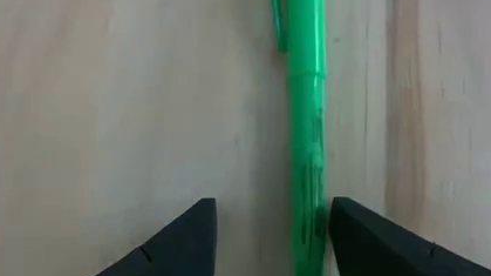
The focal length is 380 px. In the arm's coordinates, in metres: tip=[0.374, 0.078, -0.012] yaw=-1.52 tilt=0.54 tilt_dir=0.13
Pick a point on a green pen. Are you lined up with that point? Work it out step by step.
Green pen: pixel (299, 39)
Where the gripper would land: (284, 219)
Error right in the image ≈ 0.004 m
Error up in the image ≈ 0.049 m
Image right, in the arm's axes = (cos(yaw), sin(yaw)) = (cos(-1.52), sin(-1.52)) = (0.051, -0.999)
Image up, in the arm's axes = (-sin(yaw), cos(yaw)) = (0.999, 0.051)
Move = error right × image right + error up × image up = 0.004 × (0.051, -0.999) + 0.049 × (0.999, 0.051) = (0.049, -0.001) m
New position = tip + move = (0.374, 0.078) + (0.049, -0.001) = (0.423, 0.077) m
Length of the move = √(0.049² + (-0.001)²) = 0.049 m
Lined up (within 0.02 m)? 0.049 ≥ 0.02, so no
